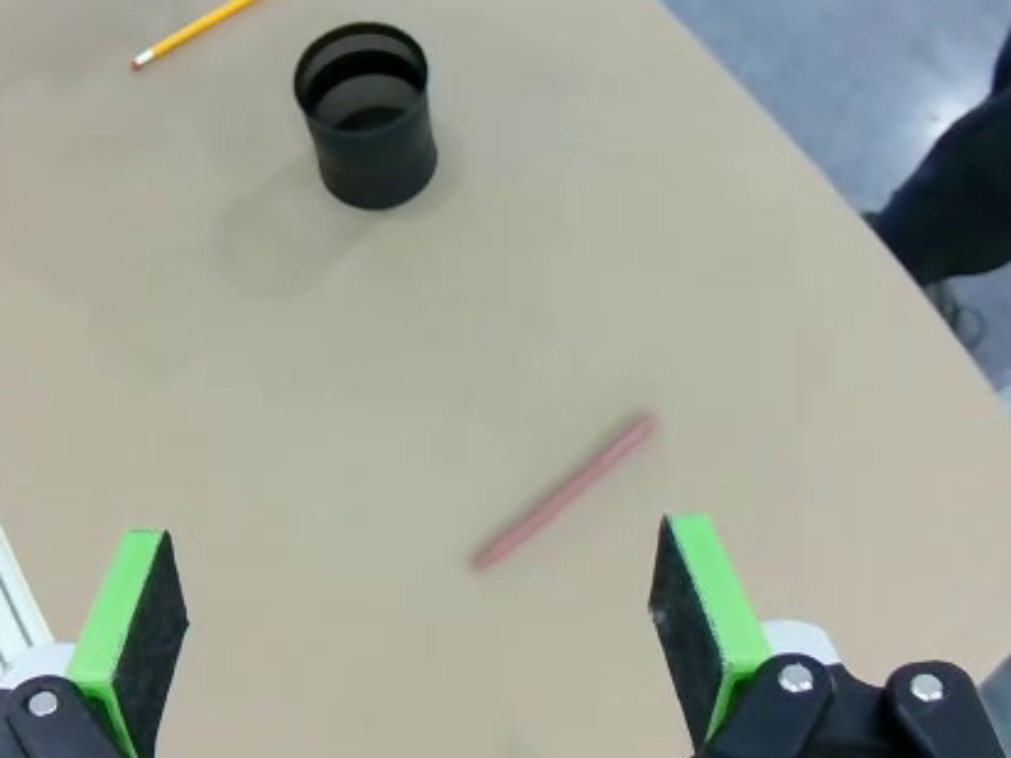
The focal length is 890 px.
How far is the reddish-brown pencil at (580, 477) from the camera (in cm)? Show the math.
Actual size ~ 14.1 cm
Endpoints: (474, 568), (654, 415)
Size in pixels = sqrt((654 - 474)**2 + (568 - 415)**2) = 236 px
Depth = focal length * actual size / size in pixels = 890 * 14.1 / 236 = 53.2 cm
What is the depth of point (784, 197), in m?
0.573
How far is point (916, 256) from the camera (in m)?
1.106
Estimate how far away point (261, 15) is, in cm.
66.9
